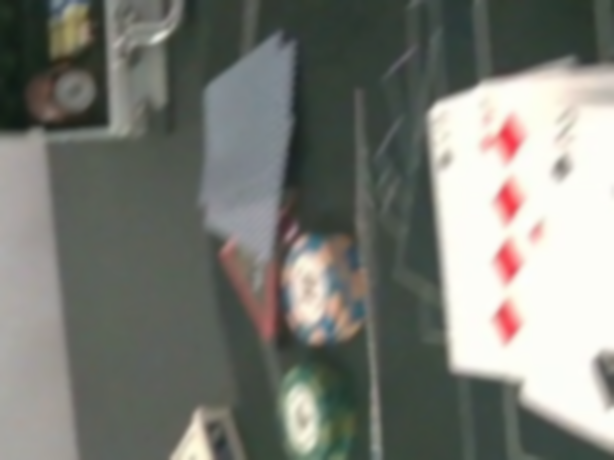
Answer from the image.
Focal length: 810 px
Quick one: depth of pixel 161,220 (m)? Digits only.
0.503
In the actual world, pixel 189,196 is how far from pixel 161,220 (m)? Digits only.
0.053
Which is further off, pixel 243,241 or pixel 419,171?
pixel 243,241
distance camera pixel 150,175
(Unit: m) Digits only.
0.513
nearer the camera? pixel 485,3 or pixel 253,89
pixel 485,3
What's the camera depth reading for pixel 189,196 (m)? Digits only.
0.457
